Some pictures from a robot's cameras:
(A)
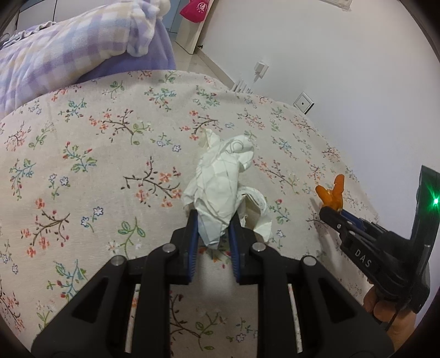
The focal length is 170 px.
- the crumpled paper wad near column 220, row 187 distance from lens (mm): 104
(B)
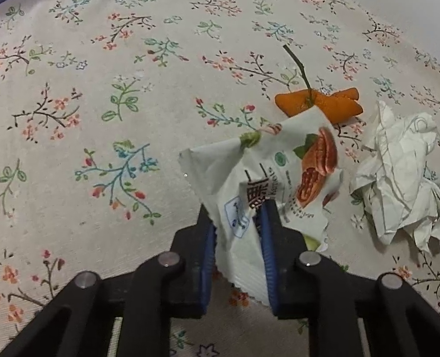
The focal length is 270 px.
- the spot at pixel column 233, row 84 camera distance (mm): 184
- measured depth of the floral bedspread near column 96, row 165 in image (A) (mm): 132
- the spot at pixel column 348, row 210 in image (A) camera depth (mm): 239
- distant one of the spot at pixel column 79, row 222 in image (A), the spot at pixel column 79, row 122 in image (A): spot at pixel column 79, row 122 in image (A)
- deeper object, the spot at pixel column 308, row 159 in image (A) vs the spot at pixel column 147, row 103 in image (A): spot at pixel column 308, row 159 in image (A)
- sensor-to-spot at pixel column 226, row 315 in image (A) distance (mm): 96
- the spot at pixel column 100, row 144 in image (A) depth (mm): 145
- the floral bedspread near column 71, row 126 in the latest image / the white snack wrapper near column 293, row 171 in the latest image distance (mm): 130
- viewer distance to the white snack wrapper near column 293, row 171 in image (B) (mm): 128
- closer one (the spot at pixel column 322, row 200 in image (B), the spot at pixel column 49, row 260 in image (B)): spot at pixel column 49, row 260 in image (B)
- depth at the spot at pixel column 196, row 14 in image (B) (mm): 233
